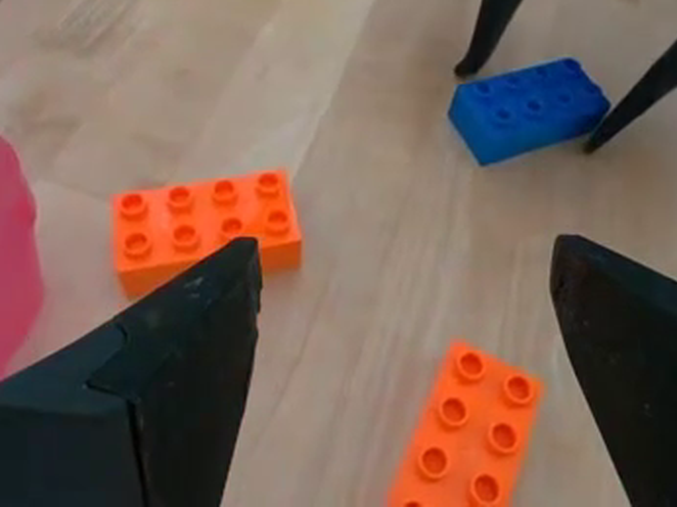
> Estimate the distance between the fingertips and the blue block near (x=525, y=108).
Roughly 18.1 cm
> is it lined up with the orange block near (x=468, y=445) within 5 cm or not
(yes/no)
No
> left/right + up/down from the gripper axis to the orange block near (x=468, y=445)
Right 2.6 cm, down 8.8 cm
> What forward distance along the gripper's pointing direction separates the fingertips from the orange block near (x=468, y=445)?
Roughly 5.2 cm
